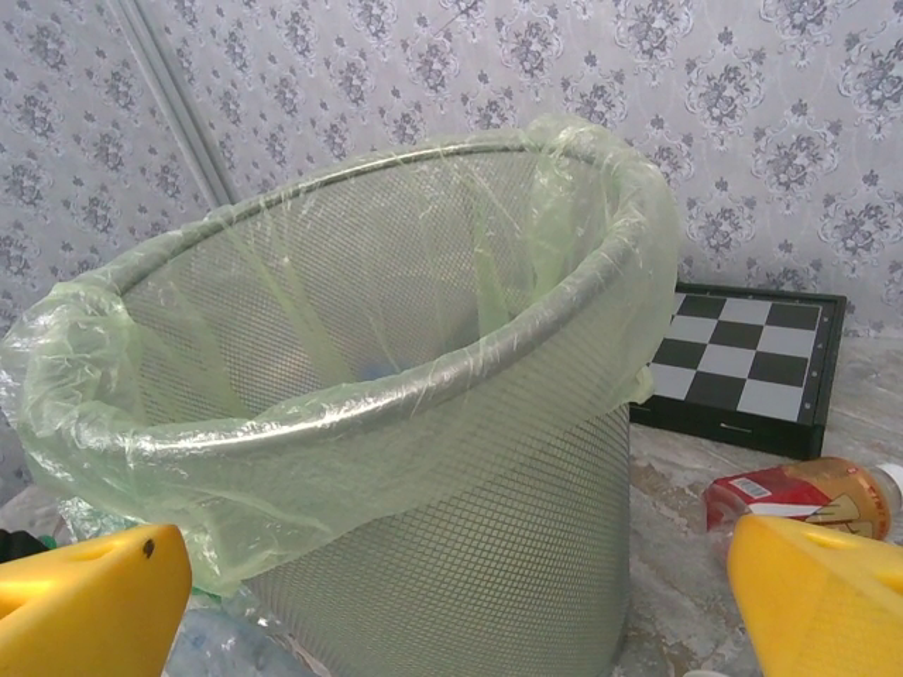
<question>quick depth q: does the pale green liner located at (466, 494) need to go farther from the cam or closer to the cam to get to the chessboard located at (740, 374)?</question>
<answer>farther</answer>
<question>Which direction, right or left, gets the red-labelled bottle located at (804, 494) over to the pale green liner located at (466, 494)?</question>
<answer>left</answer>
<question>To get the chessboard located at (740, 374) over to the pale green liner located at (466, 494), would it have to go right or left in the image?</question>
<answer>left</answer>
<question>Looking at the frame, which way is the chessboard located at (740, 374) from the red-labelled bottle located at (804, 494), up or down?</question>
<answer>up</answer>
<question>On screen, is the chessboard located at (740, 374) positioned down or up compared with the pale green liner located at (466, 494)?</question>
<answer>up</answer>
<question>Which way, closer to the camera or farther from it, must the pale green liner located at (466, 494) be carried to arrive at the red-labelled bottle located at (804, 494)?</question>
<answer>farther</answer>
